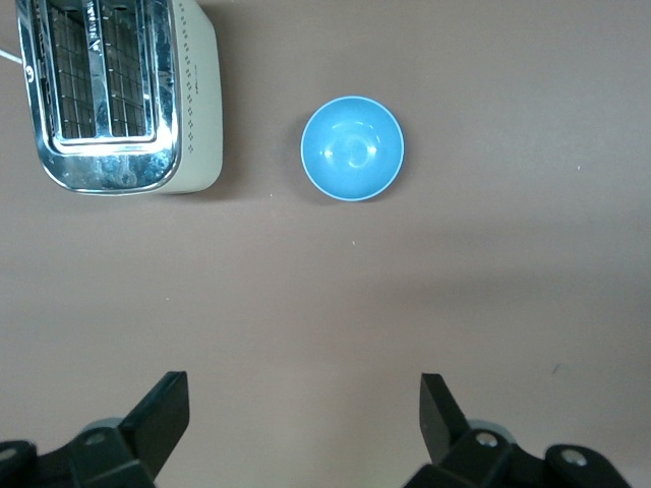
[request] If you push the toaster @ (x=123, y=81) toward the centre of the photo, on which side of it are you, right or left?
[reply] left
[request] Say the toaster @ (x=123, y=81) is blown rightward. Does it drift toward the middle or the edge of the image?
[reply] the middle
